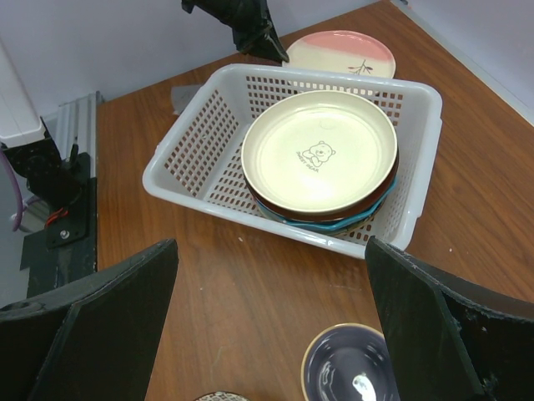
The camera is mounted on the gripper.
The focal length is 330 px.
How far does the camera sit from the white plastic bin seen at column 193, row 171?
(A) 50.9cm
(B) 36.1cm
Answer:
(A)
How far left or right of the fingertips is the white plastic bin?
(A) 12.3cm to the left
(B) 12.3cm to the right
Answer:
(A)
